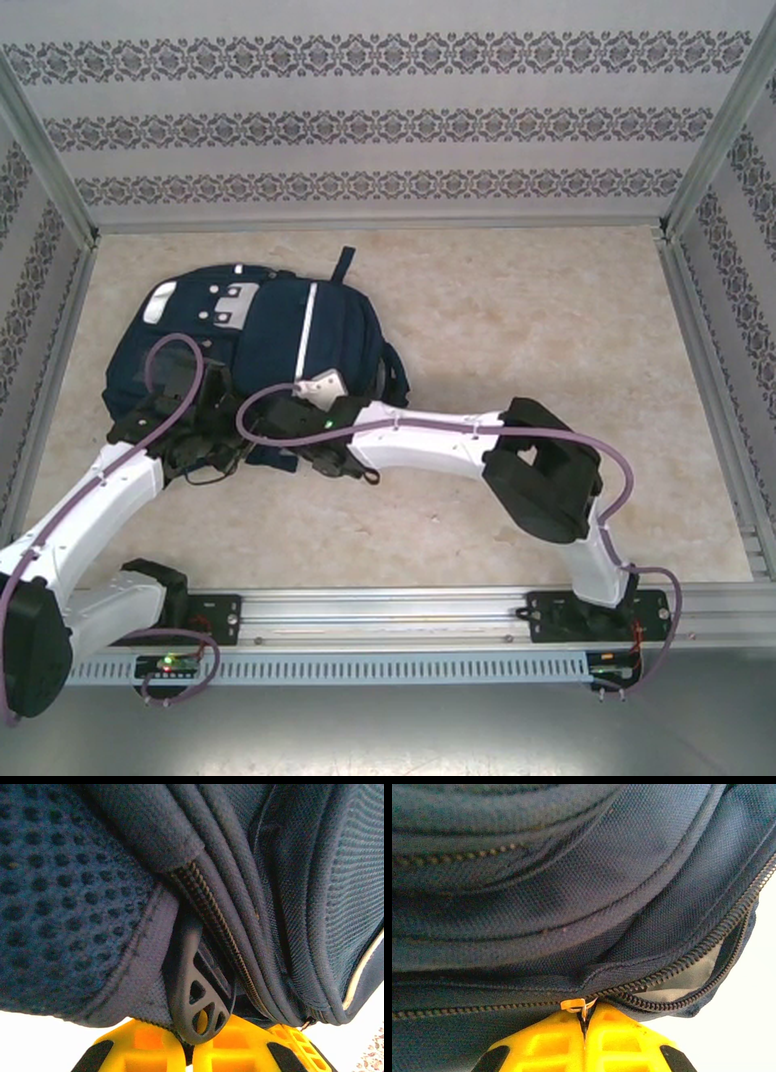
The spot at pixel (772,940) has a depth from the camera of 8.1 inches.
Between the spot at pixel (761,992) and the spot at pixel (584,1005), the one more in the foreground is the spot at pixel (584,1005).
The distance separating the spot at pixel (613,956) and the spot at pixel (772,940) is roughly 7.8 inches.
From the lens, the spot at pixel (723,966) is about 3.9 inches away.
Looking through the camera, the spot at pixel (748,972) is about 7.6 inches away.
Of the two, the spot at pixel (749,1038) and the spot at pixel (613,956), the one nearest the camera is the spot at pixel (613,956).
